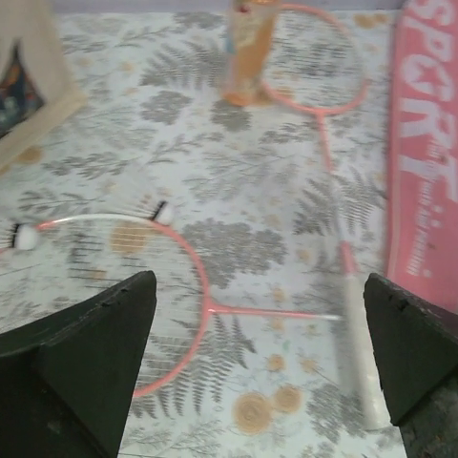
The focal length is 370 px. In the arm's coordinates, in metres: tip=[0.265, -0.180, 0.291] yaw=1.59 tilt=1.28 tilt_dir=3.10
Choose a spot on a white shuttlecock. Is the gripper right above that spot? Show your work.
White shuttlecock: at (131, 193)
Where the gripper would land: (203, 351)
Gap right in the image ≈ -0.094 m
Gap up in the image ≈ 0.158 m
Image right, in the arm's axes = (cos(yaw), sin(yaw)) = (cos(1.59), sin(1.59)) = (-0.019, 1.000)
Image up, in the arm's axes = (-sin(yaw), cos(yaw)) = (-1.000, -0.019)
Move = gap right × image right + gap up × image up = -0.094 × (-0.019, 1.000) + 0.158 × (-1.000, -0.019) = (-0.156, -0.097) m
Goal = tip + move = (0.265, -0.180) + (-0.156, -0.097) = (0.109, -0.277) m
Distance to move = √((-0.156)² + (-0.097)²) = 0.184 m
Lined up (within 0.02 m)? 0.184 ≥ 0.02, so no
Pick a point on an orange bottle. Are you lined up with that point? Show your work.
Orange bottle: at (252, 18)
Where the gripper would land: (203, 351)
Gap right in the image ≈ 0.018 m
Gap up in the image ≈ 0.343 m
Image right, in the arm's axes = (cos(yaw), sin(yaw)) = (cos(1.59), sin(1.59)) = (-0.019, 1.000)
Image up, in the arm's axes = (-sin(yaw), cos(yaw)) = (-1.000, -0.019)
Move = gap right × image right + gap up × image up = 0.018 × (-0.019, 1.000) + 0.343 × (-1.000, -0.019) = (-0.343, 0.011) m
Goal = tip + move = (0.265, -0.180) + (-0.343, 0.011) = (-0.078, -0.169) m
Distance to move = √((-0.343)² + 0.011²) = 0.343 m
Lined up (within 0.02 m)? 0.343 ≥ 0.02, so no
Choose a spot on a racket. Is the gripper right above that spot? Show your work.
Racket: at (86, 253)
Where the gripper would land: (203, 351)
Gap right in the image ≈ -0.138 m
Gap up in the image ≈ 0.101 m
Image right, in the arm's axes = (cos(yaw), sin(yaw)) = (cos(1.59), sin(1.59)) = (-0.019, 1.000)
Image up, in the arm's axes = (-sin(yaw), cos(yaw)) = (-1.000, -0.019)
Move = gap right × image right + gap up × image up = -0.138 × (-0.019, 1.000) + 0.101 × (-1.000, -0.019) = (-0.098, -0.140) m
Goal = tip + move = (0.265, -0.180) + (-0.098, -0.140) = (0.167, -0.320) m
Distance to move = √((-0.098)² + (-0.140)²) = 0.171 m
Lined up (within 0.02 m)? 0.171 ≥ 0.02, so no
